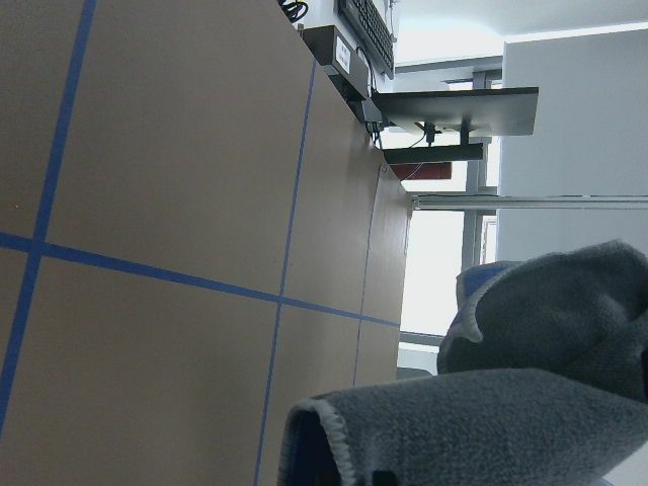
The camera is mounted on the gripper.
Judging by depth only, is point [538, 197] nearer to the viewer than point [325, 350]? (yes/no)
no
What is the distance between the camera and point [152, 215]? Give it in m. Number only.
0.453
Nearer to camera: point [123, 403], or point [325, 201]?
point [123, 403]
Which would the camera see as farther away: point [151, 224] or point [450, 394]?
point [151, 224]
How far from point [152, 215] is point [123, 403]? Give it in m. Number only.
0.176
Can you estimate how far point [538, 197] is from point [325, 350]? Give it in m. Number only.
0.878
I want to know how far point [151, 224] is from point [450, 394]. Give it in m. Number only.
0.356
